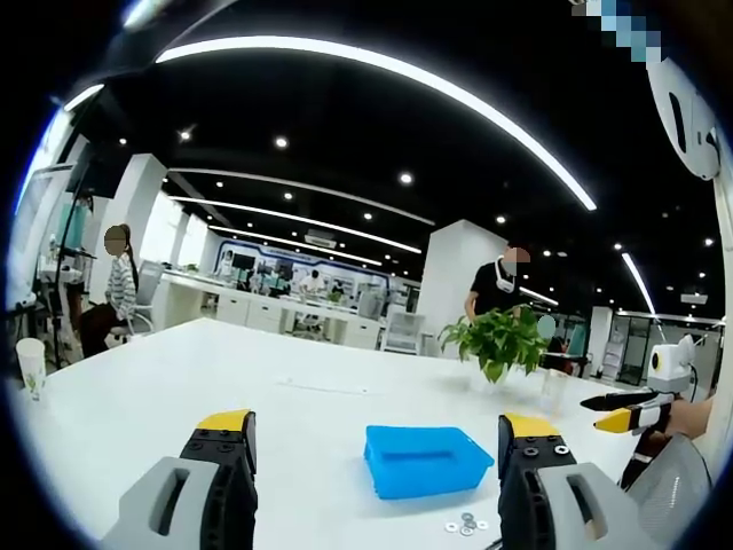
which is deeper pixel <355, 218> or pixel <253, 315>
Answer:
Pixel <355, 218>
At what distance from the camera does pixel <420, 252> appear? Spell it out.
Answer:
Five hundred sixteen centimetres
What's the camera depth reading for pixel <440, 135>? Spell it out.
Answer:
Two hundred three centimetres
For this image, determine the depth of pixel <291, 238>. Spell it out.
Answer:
Five hundred twenty-three centimetres
Please tell me the depth of pixel <204, 415> as seen from the camera. Spell it out.
Answer:
Twenty-eight centimetres
What's the z-distance of pixel <411, 337> from the camera? Spell it out.
Answer:
Three hundred fourteen centimetres
Measure how far pixel <440, 135> and pixel <291, 238> are from each other. Spell it out.
Answer:
Four hundred nineteen centimetres
what is distance between pixel <420, 252> and pixel <253, 315>
Spell it out.
Answer:
Three hundred seventy-six centimetres
